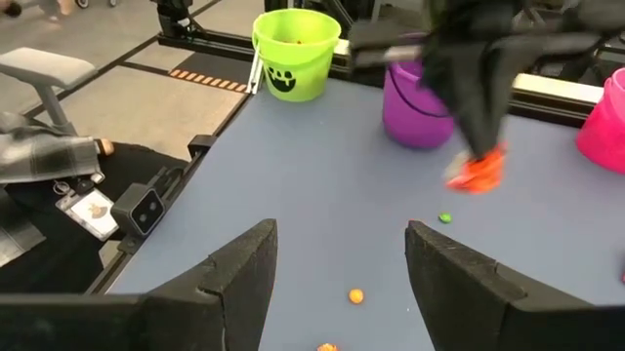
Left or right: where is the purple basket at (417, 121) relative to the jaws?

right

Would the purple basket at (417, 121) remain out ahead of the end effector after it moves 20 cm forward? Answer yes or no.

yes

